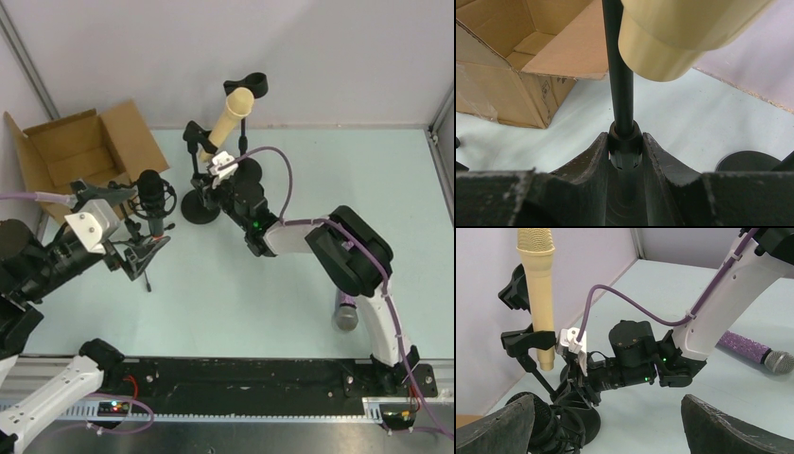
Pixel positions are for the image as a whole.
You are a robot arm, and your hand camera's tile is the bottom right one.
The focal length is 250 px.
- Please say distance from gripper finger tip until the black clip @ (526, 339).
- 279 millimetres.
